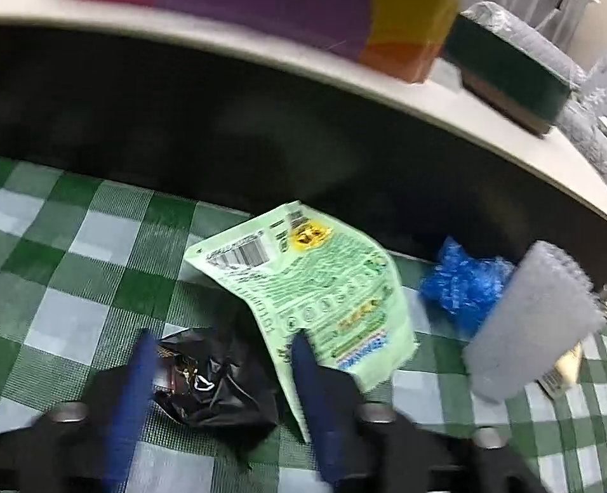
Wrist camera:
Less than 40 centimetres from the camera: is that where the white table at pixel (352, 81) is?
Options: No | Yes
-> Yes
